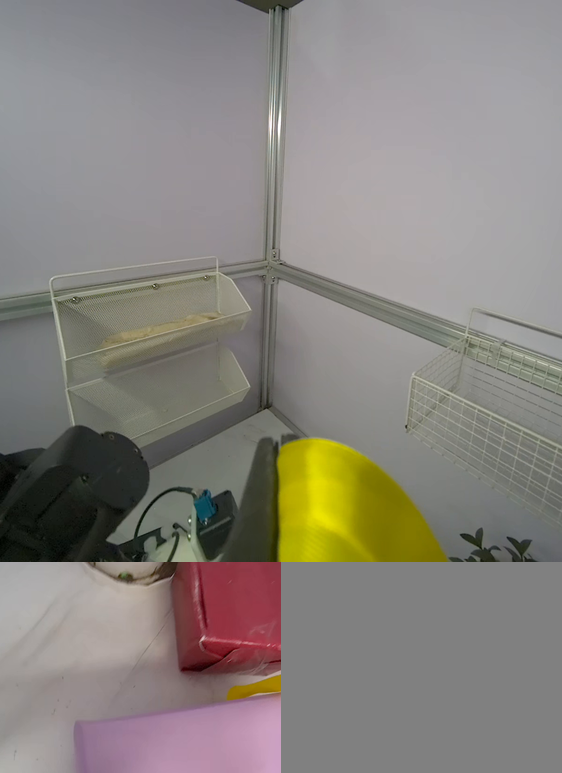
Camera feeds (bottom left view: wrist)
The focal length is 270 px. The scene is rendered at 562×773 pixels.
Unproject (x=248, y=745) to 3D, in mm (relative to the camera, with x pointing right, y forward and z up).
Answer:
(77, 189, -52)

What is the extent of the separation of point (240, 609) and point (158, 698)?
13.3 centimetres

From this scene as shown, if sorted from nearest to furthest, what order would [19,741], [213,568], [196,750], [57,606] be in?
1. [196,750]
2. [19,741]
3. [213,568]
4. [57,606]

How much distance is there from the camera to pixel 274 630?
315mm

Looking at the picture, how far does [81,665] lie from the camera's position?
1.102 ft

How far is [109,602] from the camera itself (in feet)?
1.249

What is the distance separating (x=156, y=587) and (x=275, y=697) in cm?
24.0

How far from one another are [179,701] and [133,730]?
172 mm

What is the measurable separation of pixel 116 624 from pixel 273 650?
0.633 ft

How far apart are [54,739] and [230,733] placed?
192 mm

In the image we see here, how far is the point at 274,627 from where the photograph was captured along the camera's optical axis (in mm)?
317

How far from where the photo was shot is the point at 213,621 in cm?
30.2

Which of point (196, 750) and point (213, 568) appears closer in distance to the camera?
point (196, 750)

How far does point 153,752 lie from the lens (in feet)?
0.578

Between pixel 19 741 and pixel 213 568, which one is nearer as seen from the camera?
pixel 19 741

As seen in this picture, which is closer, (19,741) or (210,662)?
(19,741)

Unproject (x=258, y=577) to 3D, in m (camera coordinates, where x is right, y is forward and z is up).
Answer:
(0.143, 0.343, 0.099)

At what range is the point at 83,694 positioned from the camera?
321 millimetres

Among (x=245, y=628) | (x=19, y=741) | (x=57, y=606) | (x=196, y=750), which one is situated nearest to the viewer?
(x=196, y=750)

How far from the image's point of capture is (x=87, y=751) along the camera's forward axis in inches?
6.63

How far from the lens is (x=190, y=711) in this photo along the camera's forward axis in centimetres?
19.3

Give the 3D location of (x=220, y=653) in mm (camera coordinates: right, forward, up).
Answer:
(89, 308, 13)

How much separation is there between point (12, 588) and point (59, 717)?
6.66 inches
